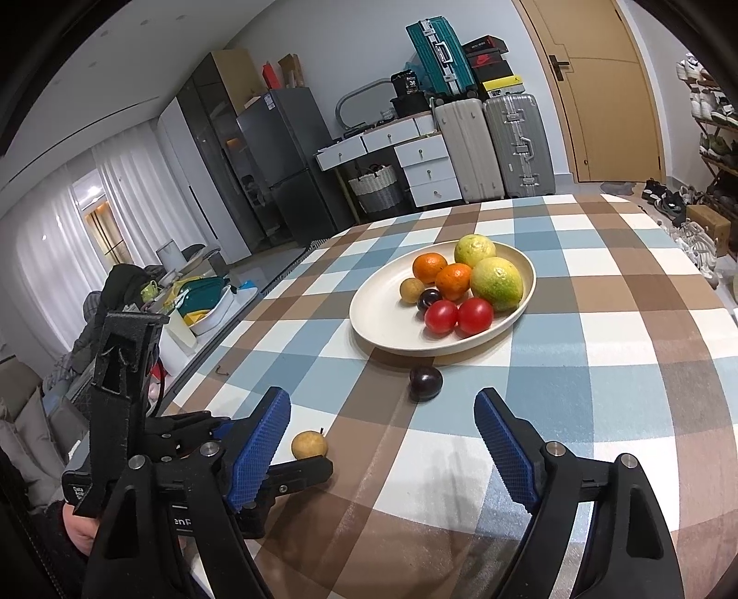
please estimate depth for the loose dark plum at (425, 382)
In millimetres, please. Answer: Roughly 204 millimetres.
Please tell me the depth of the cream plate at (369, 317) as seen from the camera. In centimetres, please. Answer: Roughly 31.4 centimetres.
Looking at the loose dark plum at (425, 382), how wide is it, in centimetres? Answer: Roughly 2.6 centimetres.
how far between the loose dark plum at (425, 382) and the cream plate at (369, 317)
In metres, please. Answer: Roughly 0.129 metres.
